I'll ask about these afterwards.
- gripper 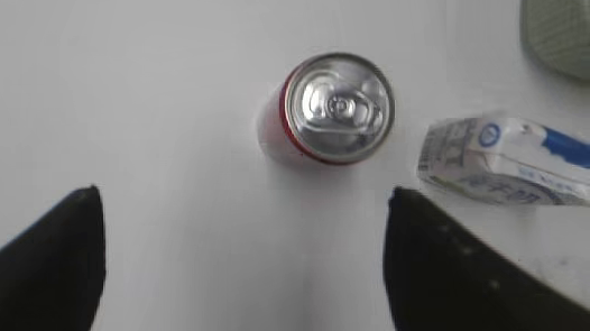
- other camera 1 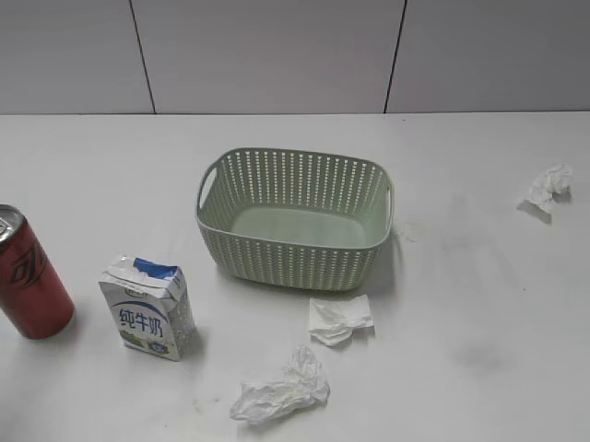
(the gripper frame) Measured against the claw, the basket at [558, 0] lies right.
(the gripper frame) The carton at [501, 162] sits 22.1 centimetres from the gripper's fingertips.
